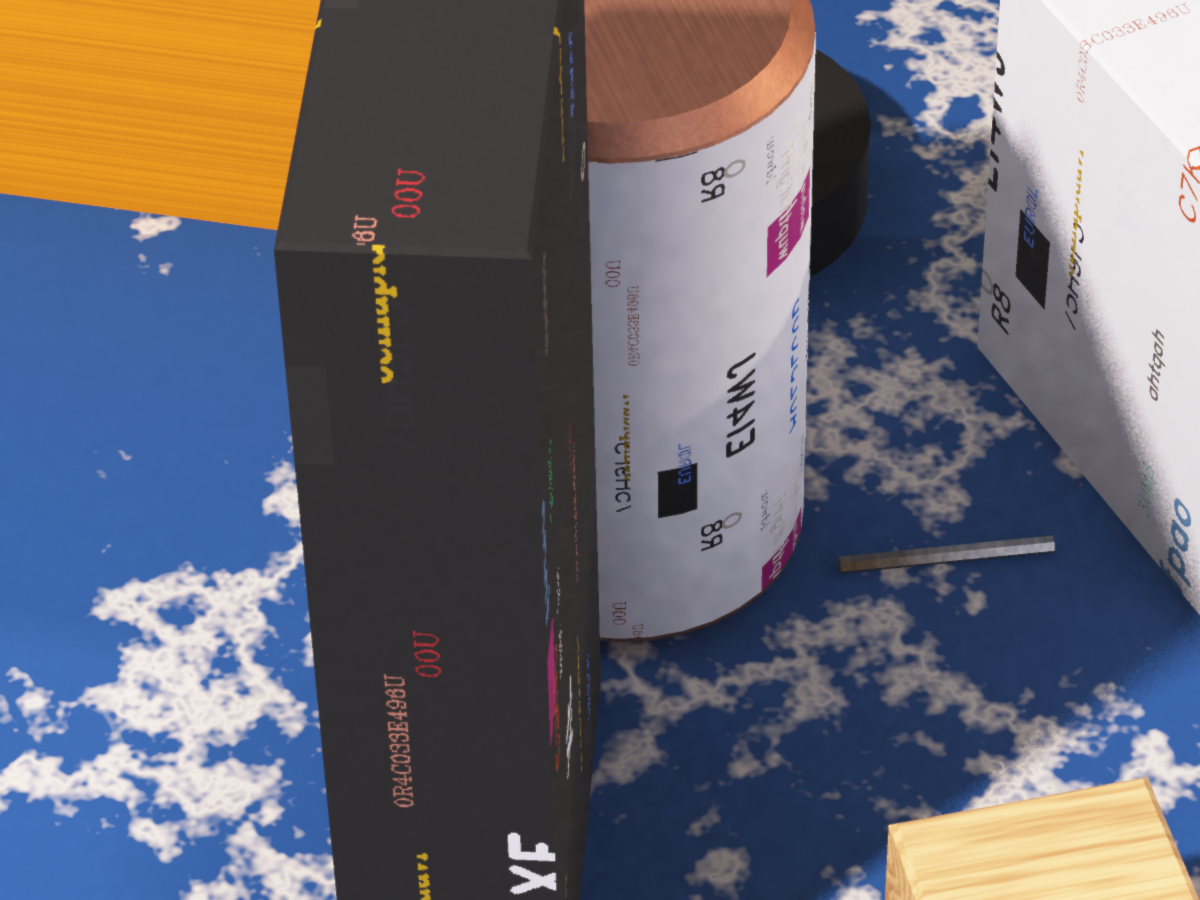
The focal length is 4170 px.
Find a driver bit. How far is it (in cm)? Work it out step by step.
Pixel: (946, 554)
Edge pixels: (838, 565), (1054, 544)
Span in pixels = sqrt((1054 - 838)**2 + (565 - 544)**2) = 217 px
Physical span ~ 4.0 cm
Depth = focal length * physical span / span in pixels = 4170 * 4.0 / 217 = 76.9 cm
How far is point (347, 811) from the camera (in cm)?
63.6
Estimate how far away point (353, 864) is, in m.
0.645
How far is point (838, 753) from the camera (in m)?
0.730
